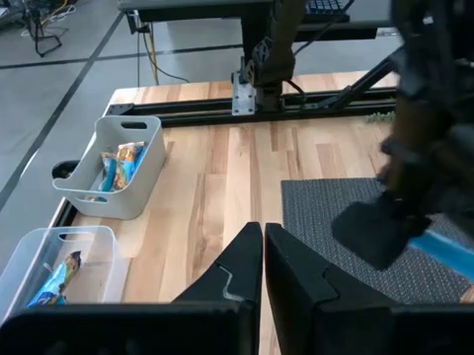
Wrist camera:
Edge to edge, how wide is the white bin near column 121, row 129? 220 millimetres.
